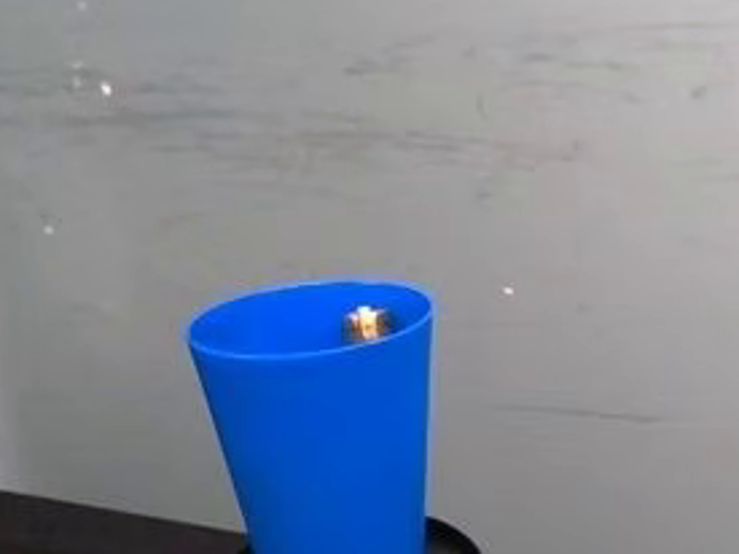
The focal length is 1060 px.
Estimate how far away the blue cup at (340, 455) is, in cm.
26.9
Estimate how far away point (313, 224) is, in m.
0.795
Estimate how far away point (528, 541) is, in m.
0.844
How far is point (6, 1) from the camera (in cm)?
81.1
